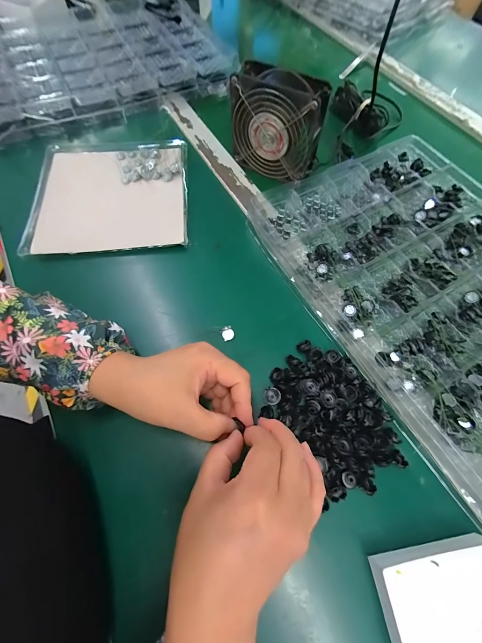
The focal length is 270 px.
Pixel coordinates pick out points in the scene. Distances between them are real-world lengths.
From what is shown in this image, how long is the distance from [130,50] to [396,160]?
0.536 m

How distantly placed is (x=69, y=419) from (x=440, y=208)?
511 millimetres

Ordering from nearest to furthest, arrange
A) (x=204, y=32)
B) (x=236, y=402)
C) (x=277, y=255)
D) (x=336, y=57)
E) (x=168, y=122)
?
(x=236, y=402) < (x=277, y=255) < (x=168, y=122) < (x=204, y=32) < (x=336, y=57)

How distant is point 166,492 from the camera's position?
26.1 cm

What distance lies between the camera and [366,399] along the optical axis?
0.879ft

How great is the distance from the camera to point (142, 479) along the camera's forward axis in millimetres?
264

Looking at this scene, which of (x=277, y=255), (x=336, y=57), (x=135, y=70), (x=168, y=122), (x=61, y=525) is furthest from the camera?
(x=336, y=57)

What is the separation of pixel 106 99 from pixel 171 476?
56.4cm

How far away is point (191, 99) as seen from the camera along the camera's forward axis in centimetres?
49.6

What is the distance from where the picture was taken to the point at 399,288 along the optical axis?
0.311 metres

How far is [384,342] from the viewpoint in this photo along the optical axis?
0.950 ft

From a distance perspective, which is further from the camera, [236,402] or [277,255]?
[277,255]

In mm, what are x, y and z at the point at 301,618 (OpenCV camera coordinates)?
(47, 232, 211)

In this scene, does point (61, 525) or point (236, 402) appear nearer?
point (236, 402)

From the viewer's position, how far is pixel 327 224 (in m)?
0.353

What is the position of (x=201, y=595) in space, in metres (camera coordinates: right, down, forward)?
(-0.021, 0.148, 0.146)

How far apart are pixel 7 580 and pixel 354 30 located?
1098 millimetres

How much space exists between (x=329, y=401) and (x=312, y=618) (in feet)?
0.544

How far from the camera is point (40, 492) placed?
9.50 inches

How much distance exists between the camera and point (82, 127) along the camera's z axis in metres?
0.452

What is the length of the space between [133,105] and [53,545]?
605 mm

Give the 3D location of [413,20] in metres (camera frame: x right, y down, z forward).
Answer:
(0.399, -0.696, 0.626)

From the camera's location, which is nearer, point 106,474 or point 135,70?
point 106,474
